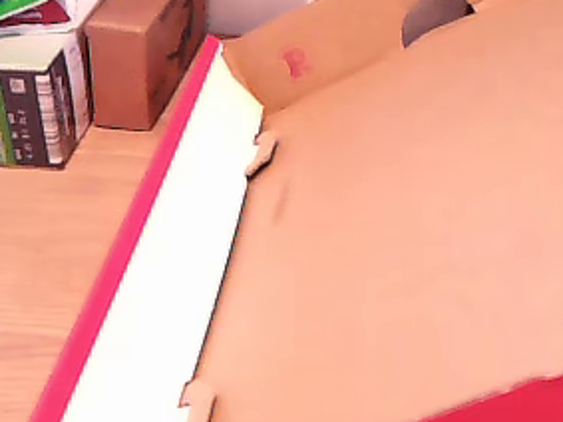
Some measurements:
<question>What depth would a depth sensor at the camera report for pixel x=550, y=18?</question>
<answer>Approximately 386 millimeters</answer>
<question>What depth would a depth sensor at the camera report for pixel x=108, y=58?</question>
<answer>Approximately 483 millimeters</answer>
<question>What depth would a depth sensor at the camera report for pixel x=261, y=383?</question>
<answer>Approximately 286 millimeters</answer>
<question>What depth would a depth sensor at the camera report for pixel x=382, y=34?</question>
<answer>Approximately 468 millimeters</answer>
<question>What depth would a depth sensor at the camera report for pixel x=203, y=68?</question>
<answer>Approximately 466 millimeters</answer>
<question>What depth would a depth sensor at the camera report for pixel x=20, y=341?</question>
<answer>Approximately 349 millimeters</answer>
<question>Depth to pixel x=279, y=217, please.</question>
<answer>Approximately 383 millimeters</answer>
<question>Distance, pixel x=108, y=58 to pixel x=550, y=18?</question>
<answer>Approximately 222 millimeters</answer>
